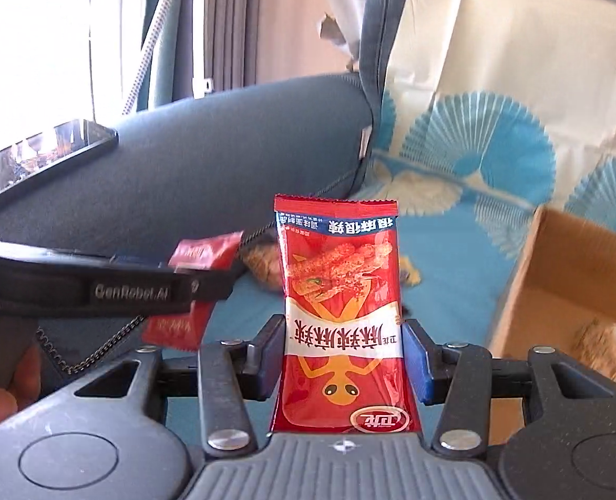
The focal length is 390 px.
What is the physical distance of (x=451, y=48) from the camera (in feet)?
1.84

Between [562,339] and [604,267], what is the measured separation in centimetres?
9.8

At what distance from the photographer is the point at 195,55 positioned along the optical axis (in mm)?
753

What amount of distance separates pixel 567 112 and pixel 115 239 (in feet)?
2.11

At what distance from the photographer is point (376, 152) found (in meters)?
0.69

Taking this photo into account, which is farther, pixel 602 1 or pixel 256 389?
pixel 602 1

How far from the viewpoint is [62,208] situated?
0.878 feet

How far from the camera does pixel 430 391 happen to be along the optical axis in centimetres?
9.0

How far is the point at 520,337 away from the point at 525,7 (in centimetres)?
52.9

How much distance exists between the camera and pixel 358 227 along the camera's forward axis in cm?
17.4

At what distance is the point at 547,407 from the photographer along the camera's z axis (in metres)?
0.06

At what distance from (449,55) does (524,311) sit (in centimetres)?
43.8

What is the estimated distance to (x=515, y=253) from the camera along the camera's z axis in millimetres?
520

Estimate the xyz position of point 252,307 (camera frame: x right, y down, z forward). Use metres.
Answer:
(-0.061, 0.062, 0.416)

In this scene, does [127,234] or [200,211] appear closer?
[127,234]

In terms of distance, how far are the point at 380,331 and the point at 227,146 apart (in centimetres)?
31.8

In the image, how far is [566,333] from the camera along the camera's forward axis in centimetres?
35.1

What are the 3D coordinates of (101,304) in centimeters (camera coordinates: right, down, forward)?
(-7.6, 2.0, 12.8)

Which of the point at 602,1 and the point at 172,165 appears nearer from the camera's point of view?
the point at 172,165

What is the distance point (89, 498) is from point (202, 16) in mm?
861

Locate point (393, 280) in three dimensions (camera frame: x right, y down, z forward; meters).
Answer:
(0.035, 0.013, 0.156)

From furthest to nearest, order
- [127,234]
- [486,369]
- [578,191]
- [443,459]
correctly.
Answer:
[578,191] → [127,234] → [486,369] → [443,459]

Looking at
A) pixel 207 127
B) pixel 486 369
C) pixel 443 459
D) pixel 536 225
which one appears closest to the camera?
pixel 443 459
